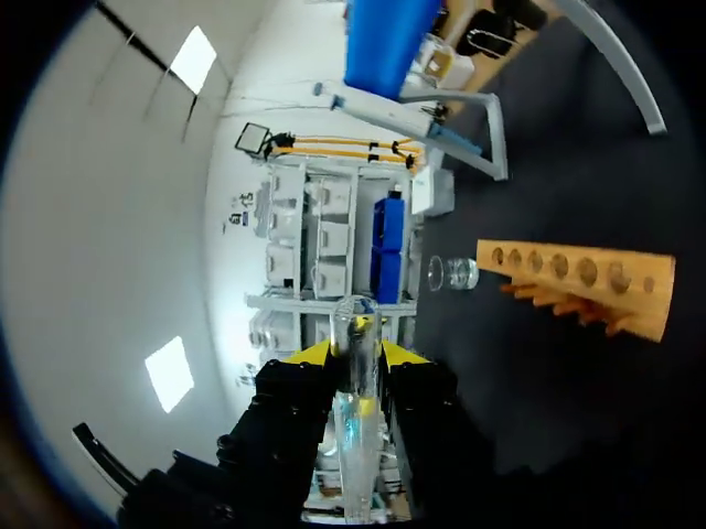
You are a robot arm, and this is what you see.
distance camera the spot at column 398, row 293 Somewhere near 1.87 meters.
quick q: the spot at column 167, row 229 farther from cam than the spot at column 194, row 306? No.
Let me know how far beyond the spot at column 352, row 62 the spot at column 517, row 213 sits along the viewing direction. The spot at column 517, row 213 is 0.10 meters farther back.
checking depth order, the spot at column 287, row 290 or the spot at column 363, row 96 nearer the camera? The spot at column 363, row 96.
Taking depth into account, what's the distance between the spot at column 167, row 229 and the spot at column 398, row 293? They're about 2.20 meters apart.
